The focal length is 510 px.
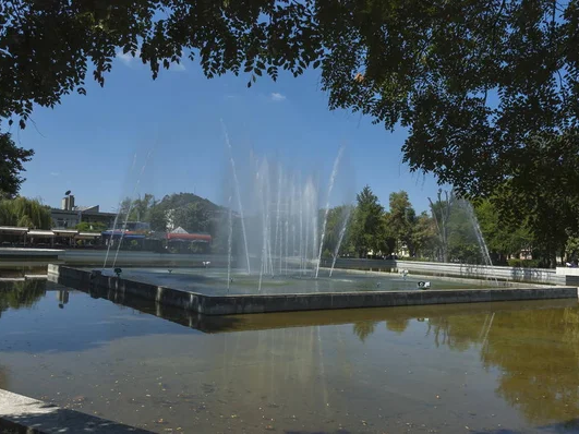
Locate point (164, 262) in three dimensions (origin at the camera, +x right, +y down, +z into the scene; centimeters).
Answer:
(-976, 352, 3920)

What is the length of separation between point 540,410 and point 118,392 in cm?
513

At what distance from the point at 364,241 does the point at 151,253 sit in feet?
69.5

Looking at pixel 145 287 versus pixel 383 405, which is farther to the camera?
pixel 145 287

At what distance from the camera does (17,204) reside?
168ft

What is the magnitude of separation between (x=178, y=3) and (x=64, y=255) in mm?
36117

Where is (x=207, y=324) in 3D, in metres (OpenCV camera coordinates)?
(-1.77, 2.32, 10.91)

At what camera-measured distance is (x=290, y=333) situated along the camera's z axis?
10549 millimetres

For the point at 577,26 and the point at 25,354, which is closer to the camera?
the point at 577,26

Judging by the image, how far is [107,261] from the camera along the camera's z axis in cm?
3542

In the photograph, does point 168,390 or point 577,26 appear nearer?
point 577,26

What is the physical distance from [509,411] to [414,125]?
3746mm

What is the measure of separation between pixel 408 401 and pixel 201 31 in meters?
4.86

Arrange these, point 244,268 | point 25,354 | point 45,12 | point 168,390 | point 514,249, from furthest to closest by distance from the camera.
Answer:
1. point 514,249
2. point 244,268
3. point 25,354
4. point 168,390
5. point 45,12

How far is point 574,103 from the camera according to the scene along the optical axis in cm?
444

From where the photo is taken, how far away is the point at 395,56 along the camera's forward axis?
4742 millimetres

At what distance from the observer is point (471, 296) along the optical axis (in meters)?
17.1

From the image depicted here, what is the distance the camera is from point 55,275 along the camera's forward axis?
2169 cm

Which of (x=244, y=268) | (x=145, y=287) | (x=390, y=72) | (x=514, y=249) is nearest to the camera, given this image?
(x=390, y=72)

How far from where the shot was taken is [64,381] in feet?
21.0

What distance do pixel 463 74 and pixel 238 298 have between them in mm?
8660

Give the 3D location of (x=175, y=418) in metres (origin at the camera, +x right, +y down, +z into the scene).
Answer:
(-1.20, 2.11, 5.28)

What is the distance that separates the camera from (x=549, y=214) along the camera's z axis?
469cm
